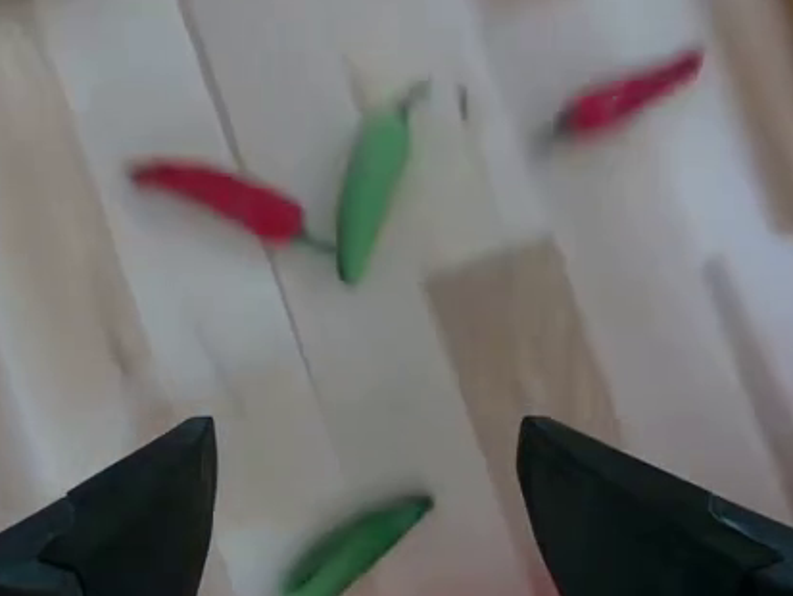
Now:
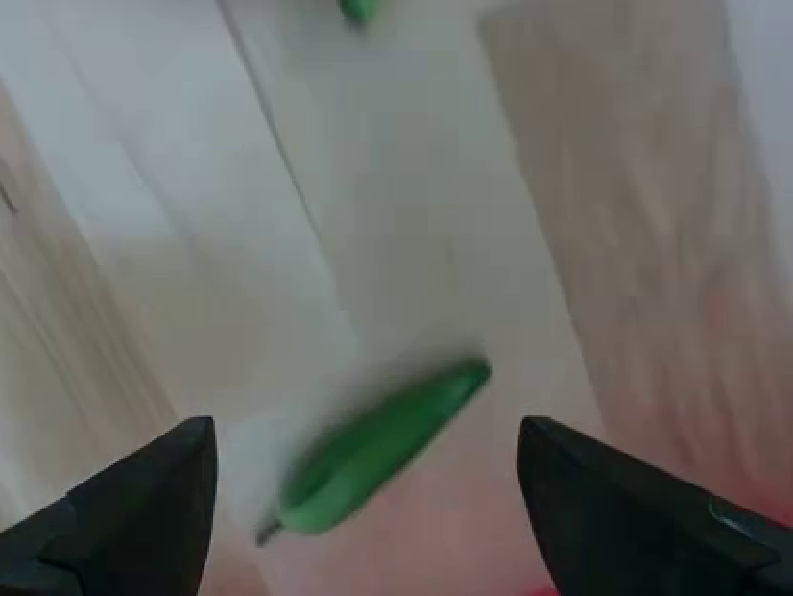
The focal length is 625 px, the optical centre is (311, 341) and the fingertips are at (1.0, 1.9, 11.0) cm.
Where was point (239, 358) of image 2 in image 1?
[256, 480]
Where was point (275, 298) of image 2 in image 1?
[285, 440]
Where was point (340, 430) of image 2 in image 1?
[326, 538]
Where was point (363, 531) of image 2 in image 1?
out of view
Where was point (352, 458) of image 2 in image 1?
[334, 557]
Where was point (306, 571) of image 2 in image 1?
out of view
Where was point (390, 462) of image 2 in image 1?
[362, 561]
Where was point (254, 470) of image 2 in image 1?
[261, 566]
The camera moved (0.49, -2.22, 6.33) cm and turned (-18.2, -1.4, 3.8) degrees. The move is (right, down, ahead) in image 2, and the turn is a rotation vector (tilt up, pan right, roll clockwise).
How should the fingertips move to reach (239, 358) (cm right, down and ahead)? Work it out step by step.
In image 1: (256, 480)
Lens distortion: small
Without the rotation = (256, 480) rotated by (18.2, 1.4, -3.8) degrees = (275, 282)
Disparity in y = 282 - 358 = -76 px
Pixels from centre = 282 - 341 = -59 px
Depth = (focal length · move down - pixels from centre · move ahead) / disparity = (625 · (-2.22) - (-59) · 6.33) / (-76) = (-1387.5 - (-373.47)) / (-76) = -1014.03 / (-76) = 13.3 cm
Right of the camera = (x - centre x) · depth / focal length = (239 - 311) · 13.3 / 625 = -1.5 cm
Down from the camera = (y - centre y) · depth / focal length = (358 - 341) · 13.3 / 625 = 0.4 cm
Offset = (right, down, depth) - fingertips = (-1.5, 0.4, 13.3) - (1.0, 1.9, 11.0) = (-2.5, -1.5, 2.3) cm
Between the fingers? no
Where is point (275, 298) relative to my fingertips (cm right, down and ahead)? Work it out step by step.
In image 1: (285, 440)
Lens distortion: small
Without the rotation = (285, 440) rotated by (18.2, 1.4, -3.8) degrees = (300, 241)
Disparity in y = 241 - 298 = -57 px
Pixels from centre = 241 - 341 = -100 px
Depth = (focal length · move down - pixels from centre · move ahead) / disparity = (625 · (-2.22) - (-100) · 6.33) / (-57) = (-1387.5 - (-633)) / (-57) = -754.5 / (-57) = 13.2 cm
Right of the camera = (x - centre x) · depth / focal length = (275 - 311) · 13.2 / 625 = -0.8 cm
Down from the camera = (y - centre y) · depth / focal length = (298 - 341) · 13.2 / 625 = -0.9 cm
Offset = (right, down, depth) - fingertips = (-0.8, -0.9, 13.2) - (1.0, 1.9, 11.0) = (-1.8, -2.8, 2.2) cm
Between the fingers? no
